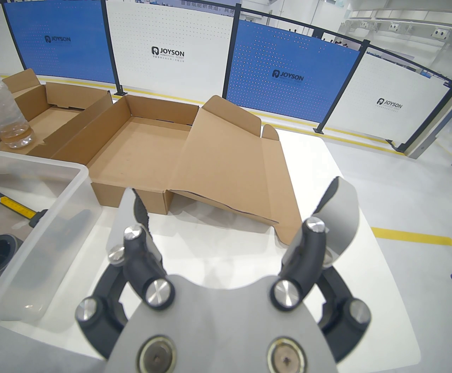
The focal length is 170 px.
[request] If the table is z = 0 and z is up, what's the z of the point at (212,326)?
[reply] About 0.216 meters
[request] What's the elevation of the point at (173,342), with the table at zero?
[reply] About 0.215 meters
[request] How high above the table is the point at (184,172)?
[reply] About 0.065 meters
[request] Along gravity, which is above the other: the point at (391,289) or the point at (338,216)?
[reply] The point at (338,216)
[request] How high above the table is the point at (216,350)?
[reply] About 0.217 meters
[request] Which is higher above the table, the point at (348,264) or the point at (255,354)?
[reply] The point at (255,354)
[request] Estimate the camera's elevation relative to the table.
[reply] About 0.284 meters
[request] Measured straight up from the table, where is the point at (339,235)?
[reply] About 0.216 meters
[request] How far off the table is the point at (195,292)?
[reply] About 0.213 meters
